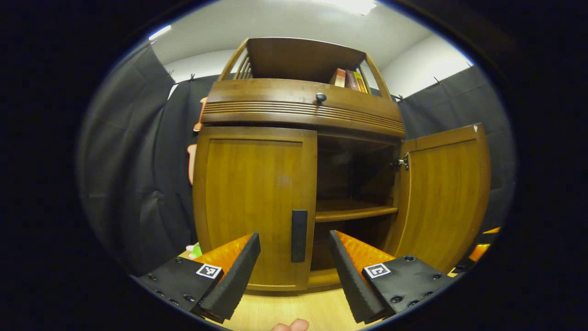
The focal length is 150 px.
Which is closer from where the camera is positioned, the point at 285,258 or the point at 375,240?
the point at 285,258

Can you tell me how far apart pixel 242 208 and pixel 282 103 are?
0.29m

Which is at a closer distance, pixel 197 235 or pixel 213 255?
pixel 213 255

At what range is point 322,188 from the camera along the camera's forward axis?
69.1 cm

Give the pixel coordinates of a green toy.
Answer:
(195, 251)

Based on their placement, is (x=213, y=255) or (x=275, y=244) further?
(x=275, y=244)

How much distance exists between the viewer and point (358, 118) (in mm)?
337

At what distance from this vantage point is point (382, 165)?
1.503ft

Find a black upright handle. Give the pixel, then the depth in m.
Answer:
(299, 235), 0.274 m

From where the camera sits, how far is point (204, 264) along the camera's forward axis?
0.07 m

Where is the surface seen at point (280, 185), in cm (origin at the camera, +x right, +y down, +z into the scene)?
(-2.8, 4.1, 30.8)

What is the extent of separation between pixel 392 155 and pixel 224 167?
483 millimetres

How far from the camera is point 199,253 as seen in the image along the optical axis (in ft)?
1.43

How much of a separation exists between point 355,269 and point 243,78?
2.644ft

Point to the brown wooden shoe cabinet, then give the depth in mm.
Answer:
(301, 108), 322 mm

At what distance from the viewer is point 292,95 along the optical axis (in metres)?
0.33

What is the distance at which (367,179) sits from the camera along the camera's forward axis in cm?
56.1

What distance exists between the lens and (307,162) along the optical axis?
12.63 inches

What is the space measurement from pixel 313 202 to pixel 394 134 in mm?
316

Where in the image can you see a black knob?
(320, 96)

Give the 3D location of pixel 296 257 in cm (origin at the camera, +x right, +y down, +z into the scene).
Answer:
(0.7, 22.3, 26.6)
